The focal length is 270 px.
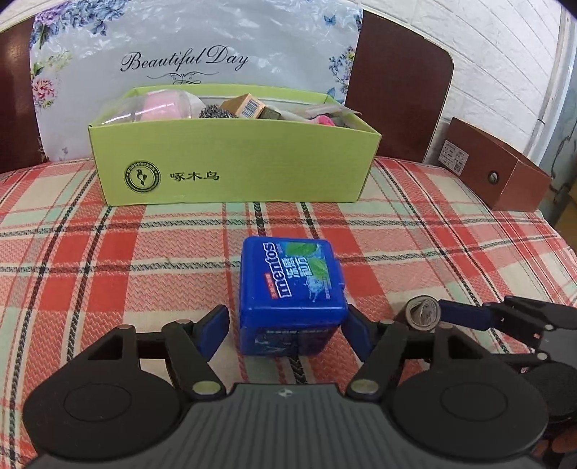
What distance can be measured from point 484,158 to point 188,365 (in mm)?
536

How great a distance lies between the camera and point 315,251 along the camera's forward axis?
0.141 meters

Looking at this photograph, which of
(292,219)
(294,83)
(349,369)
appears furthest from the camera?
(294,83)

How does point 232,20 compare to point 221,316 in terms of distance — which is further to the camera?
point 232,20

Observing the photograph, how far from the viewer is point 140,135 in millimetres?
188

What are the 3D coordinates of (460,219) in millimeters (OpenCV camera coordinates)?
(259, -37, 332)

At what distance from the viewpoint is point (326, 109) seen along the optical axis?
0.847 ft

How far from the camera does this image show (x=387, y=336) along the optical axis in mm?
86

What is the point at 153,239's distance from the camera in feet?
0.693

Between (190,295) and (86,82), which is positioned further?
(86,82)

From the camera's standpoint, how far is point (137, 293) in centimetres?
17.3

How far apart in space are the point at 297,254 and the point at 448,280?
19.6 cm

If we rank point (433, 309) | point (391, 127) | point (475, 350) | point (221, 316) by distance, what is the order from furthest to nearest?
1. point (391, 127)
2. point (433, 309)
3. point (221, 316)
4. point (475, 350)

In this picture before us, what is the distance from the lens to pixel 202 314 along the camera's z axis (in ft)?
0.568

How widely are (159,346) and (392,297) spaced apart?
0.189m

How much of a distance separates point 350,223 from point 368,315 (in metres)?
0.113

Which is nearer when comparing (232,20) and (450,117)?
(232,20)

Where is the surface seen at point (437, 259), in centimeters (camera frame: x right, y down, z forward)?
(16.8, 1.6, 26.1)

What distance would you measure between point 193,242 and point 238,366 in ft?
0.368

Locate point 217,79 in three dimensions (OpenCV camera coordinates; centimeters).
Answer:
(-8.9, -22.0, 30.2)

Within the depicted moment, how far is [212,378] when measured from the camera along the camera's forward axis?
65mm

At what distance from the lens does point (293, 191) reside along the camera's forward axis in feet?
0.888

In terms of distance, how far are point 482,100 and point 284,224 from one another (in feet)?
1.858
